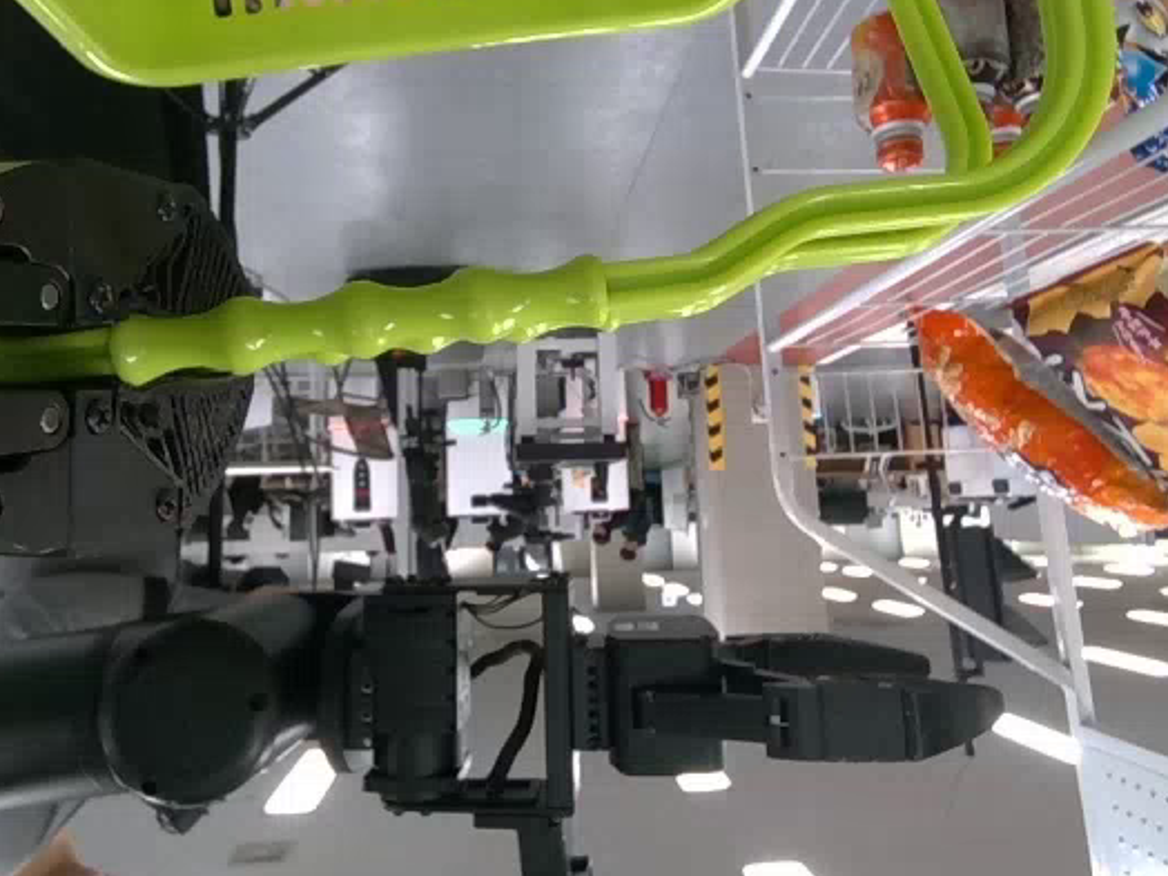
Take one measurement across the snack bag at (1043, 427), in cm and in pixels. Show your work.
Physical span ≈ 6.0 cm
Edges: (1012, 459), (1071, 399)
Span in pixels = √((1071 − 1012)² + (459 − 399)²) = 84 px
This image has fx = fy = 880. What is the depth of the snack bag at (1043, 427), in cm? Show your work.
Depth = focal length × physical span / span in pixels = 880 × 6.0 / 84 = 62.9 cm
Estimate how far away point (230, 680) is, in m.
0.350
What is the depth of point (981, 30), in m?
0.659
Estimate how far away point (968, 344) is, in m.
0.659
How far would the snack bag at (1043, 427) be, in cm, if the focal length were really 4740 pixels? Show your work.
Depth = focal length × physical span / span in pixels = 4740 × 6.0 / 84 = 338.6 cm
